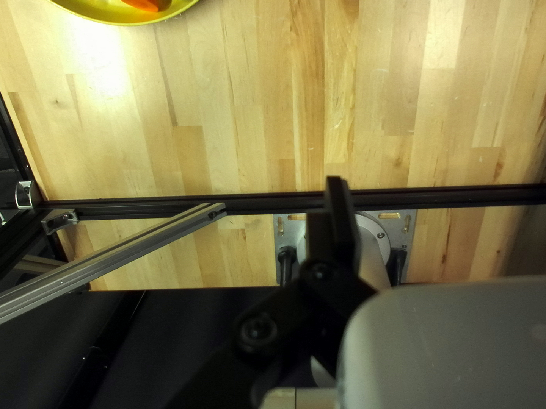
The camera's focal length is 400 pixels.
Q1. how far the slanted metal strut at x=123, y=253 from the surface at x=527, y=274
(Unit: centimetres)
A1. Around 54.1 cm.

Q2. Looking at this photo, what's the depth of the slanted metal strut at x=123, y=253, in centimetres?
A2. The camera is 42.5 cm from the slanted metal strut at x=123, y=253.

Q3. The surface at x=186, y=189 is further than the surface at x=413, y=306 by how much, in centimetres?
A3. About 44.7 cm.

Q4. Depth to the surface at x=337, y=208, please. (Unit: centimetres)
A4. The surface at x=337, y=208 sits about 12.1 cm away.

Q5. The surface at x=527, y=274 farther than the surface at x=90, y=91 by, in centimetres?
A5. About 10.2 cm further away.

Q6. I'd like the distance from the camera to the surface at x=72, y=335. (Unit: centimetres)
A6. 78.8 cm from the camera.

